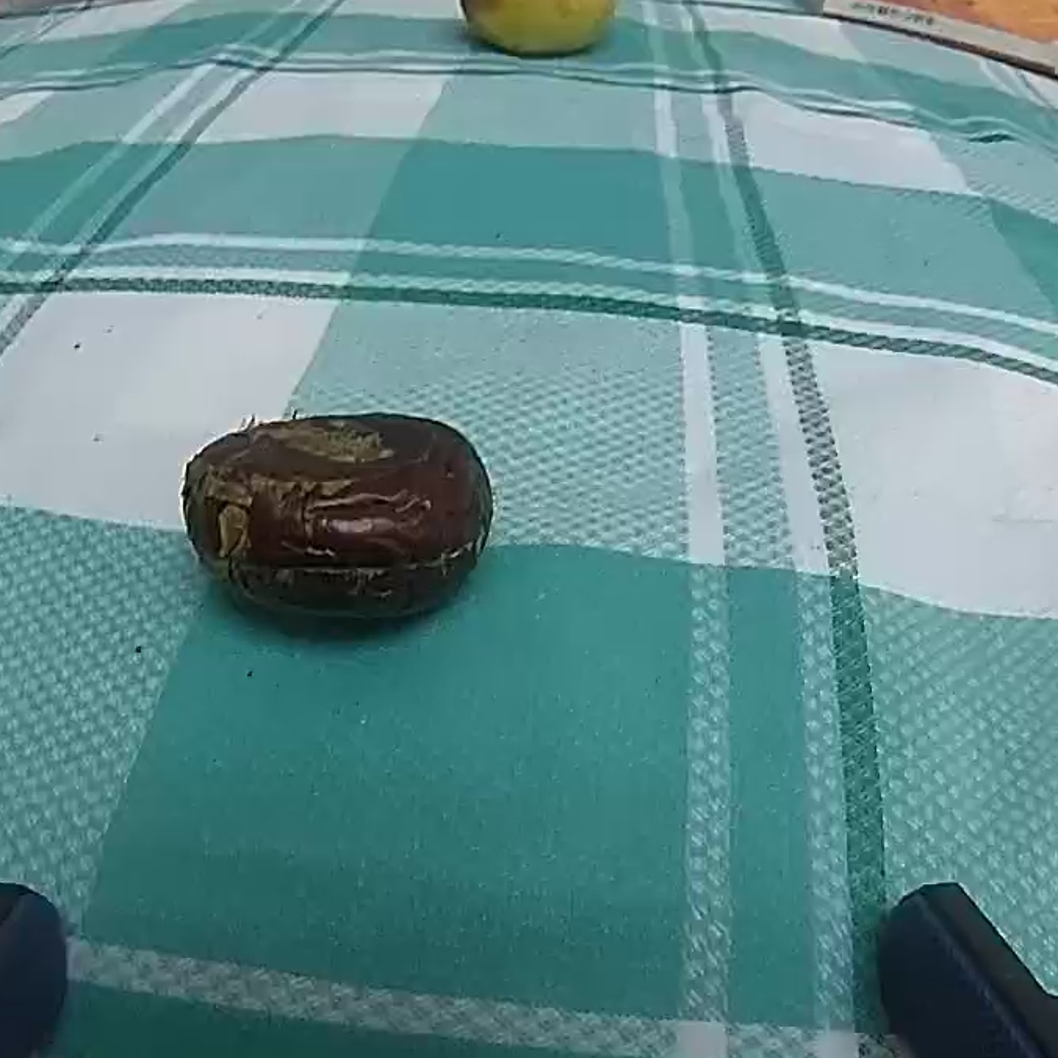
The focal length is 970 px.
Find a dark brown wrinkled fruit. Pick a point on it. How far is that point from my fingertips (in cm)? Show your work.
Where the fingertips would meet: pixel (476, 884), depth ≈ 12.9 cm
Dark brown wrinkled fruit: pixel (340, 517), depth ≈ 12.5 cm
Ahead = object depth - fingertip depth = 12.5 - 12.9 = -0.4 cm
Right of the fingertips ≈ -1.8 cm
Down from the fingertips ≈ -5.0 cm
Distance = sqrt(ahead^2 + right^2 + down^2) = sqrt((-0.4)^2 + (-1.8)^2 + (-5.0)^2) = 5.3 cm
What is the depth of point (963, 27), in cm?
39.4
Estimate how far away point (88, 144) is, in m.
0.279
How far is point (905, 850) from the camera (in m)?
0.114
